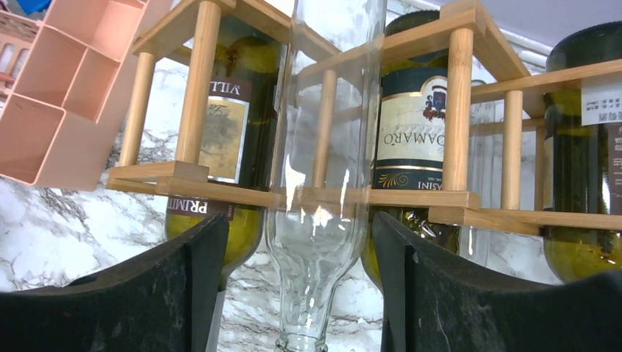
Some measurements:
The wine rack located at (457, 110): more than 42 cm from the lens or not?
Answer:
No.
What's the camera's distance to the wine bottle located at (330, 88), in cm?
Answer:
Around 18.9 cm.
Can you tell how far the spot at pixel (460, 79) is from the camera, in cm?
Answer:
Around 17.9 cm.
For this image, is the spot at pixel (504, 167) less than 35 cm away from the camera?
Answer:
Yes.
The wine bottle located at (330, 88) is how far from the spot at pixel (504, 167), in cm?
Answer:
Around 16.0 cm.
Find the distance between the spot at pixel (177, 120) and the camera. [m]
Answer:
Around 0.417 m.
